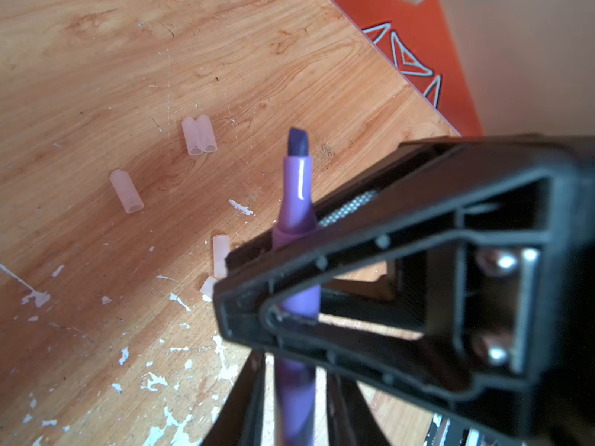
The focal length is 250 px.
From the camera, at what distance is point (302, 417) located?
0.09 metres

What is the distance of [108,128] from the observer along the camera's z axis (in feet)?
0.81

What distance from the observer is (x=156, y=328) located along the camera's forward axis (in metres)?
0.21

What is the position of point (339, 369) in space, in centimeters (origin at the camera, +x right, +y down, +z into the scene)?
(1.3, 4.1, 7.8)

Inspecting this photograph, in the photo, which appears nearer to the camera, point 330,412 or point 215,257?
point 330,412

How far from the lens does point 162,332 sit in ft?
0.70

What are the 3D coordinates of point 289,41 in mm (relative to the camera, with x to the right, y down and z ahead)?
(-12, -258, 370)

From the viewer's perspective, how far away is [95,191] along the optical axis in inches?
8.89

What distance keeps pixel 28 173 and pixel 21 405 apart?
169mm

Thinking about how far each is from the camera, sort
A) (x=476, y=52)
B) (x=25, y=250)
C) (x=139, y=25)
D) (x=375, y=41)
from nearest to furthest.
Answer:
(x=25, y=250) < (x=139, y=25) < (x=476, y=52) < (x=375, y=41)

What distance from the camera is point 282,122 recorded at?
322 mm

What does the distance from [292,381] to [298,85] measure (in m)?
0.35

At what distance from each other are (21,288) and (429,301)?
0.28m

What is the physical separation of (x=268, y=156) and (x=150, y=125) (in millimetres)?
130

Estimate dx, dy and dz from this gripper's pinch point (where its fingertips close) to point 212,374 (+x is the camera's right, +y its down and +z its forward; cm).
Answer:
(-7.1, 7.4, 12.3)

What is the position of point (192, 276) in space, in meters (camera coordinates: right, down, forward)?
(-0.098, 0.046, 0.235)

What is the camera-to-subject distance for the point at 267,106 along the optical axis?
1.053 ft

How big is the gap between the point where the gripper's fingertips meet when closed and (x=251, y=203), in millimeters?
198

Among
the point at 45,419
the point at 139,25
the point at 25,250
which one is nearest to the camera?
the point at 45,419

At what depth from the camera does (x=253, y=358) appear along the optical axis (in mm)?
87

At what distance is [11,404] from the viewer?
0.17 m

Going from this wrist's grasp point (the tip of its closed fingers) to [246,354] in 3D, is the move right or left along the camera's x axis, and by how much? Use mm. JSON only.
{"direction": "left", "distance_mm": 43}

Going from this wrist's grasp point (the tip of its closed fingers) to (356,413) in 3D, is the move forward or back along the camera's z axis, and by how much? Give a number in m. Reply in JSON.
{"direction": "back", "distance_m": 0.027}

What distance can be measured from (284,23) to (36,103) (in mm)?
328

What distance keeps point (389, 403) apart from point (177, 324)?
223 mm

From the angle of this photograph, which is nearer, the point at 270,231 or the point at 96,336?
the point at 270,231

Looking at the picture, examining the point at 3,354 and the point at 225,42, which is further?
the point at 225,42
